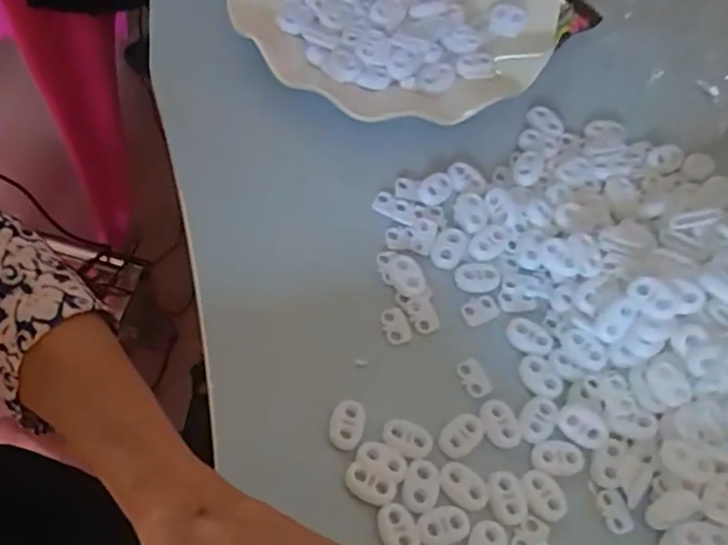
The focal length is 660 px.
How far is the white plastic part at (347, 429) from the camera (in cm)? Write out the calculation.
Edge pixels: (347, 399), (347, 451)
True span ≈ 2.3 cm
Span in pixels = 451 − 399 = 52 px
Depth = focal length × true span / span in pixels = 660 × 2.3 / 52 = 29.2 cm
